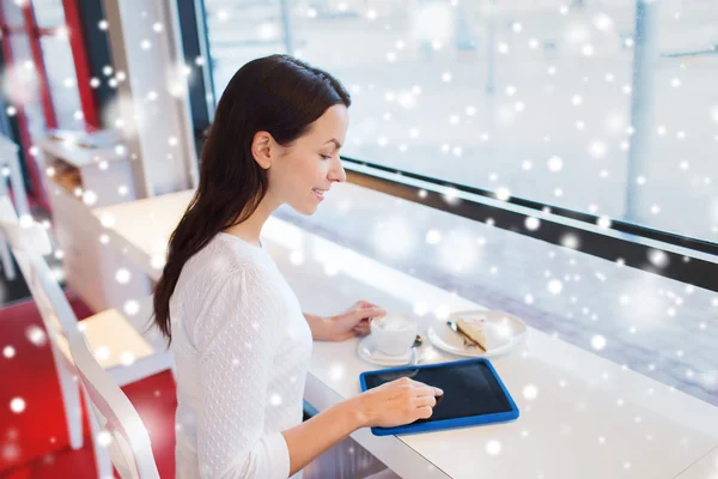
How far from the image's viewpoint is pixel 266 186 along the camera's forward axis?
1016mm

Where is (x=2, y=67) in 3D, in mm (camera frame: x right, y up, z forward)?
(-2493, 1202, 4492)

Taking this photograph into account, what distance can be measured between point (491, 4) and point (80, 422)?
1708 millimetres

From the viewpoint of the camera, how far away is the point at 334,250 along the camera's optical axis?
1803 millimetres

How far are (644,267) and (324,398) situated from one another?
62 centimetres

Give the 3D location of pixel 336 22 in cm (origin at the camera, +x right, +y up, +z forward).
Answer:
(-7, 70, 206)

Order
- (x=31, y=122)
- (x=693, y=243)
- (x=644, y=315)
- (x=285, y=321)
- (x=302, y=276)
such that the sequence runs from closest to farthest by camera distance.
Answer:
1. (x=285, y=321)
2. (x=693, y=243)
3. (x=644, y=315)
4. (x=302, y=276)
5. (x=31, y=122)

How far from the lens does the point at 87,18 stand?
2859mm

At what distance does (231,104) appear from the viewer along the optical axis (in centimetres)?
98

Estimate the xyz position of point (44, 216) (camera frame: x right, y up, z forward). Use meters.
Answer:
(-2.07, 0.15, 4.23)

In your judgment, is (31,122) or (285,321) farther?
(31,122)

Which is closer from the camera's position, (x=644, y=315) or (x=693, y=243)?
(x=693, y=243)

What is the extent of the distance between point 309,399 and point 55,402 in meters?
1.53

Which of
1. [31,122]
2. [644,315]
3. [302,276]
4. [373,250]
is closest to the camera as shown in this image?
[644,315]

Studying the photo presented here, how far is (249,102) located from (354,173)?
0.98 metres

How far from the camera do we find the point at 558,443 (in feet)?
3.00

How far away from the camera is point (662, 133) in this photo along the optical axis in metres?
1.23

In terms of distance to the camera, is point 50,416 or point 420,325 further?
point 50,416

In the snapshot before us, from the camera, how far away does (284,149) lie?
38.5 inches

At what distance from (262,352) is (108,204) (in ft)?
6.17

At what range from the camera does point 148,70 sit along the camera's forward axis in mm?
2398

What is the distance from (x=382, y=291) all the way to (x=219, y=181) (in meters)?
0.59

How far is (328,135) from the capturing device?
3.26ft
